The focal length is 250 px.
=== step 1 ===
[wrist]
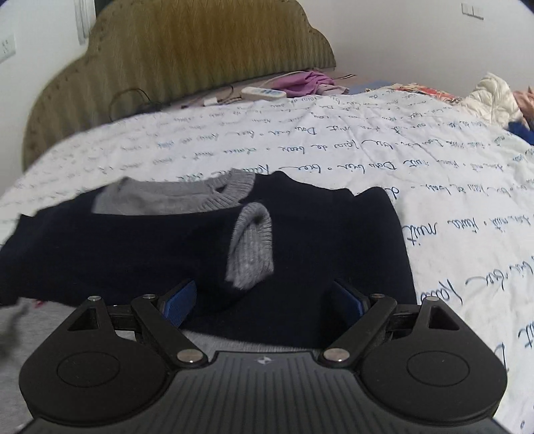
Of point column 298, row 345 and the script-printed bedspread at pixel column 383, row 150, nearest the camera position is point column 298, row 345.
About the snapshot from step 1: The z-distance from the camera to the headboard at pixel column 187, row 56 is 90.2 centimeters.
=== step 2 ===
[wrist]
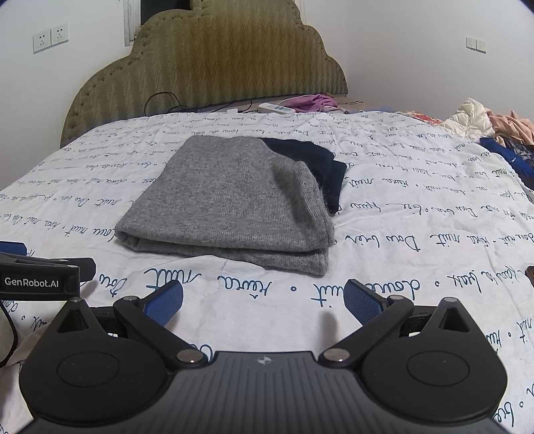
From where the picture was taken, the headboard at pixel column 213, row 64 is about 109.1 centimeters away.
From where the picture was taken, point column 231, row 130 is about 58.1 centimeters away.
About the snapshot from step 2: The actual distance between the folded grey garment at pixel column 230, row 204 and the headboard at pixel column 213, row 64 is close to 119.0 centimeters.
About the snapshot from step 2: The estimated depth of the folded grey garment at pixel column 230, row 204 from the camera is 25.0 centimeters.
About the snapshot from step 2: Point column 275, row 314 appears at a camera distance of 16.7 centimeters.
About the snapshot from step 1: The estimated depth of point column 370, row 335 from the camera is 6.5 centimeters.
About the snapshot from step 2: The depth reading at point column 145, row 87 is 92.2 centimeters.
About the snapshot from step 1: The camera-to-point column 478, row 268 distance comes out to 15.5 centimeters.
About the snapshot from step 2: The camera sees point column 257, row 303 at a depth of 17.5 centimeters.
